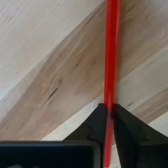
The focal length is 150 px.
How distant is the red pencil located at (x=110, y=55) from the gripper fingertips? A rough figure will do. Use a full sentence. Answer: The straight-line distance between the gripper tips and the red pencil located at (x=110, y=55) is 4 centimetres.
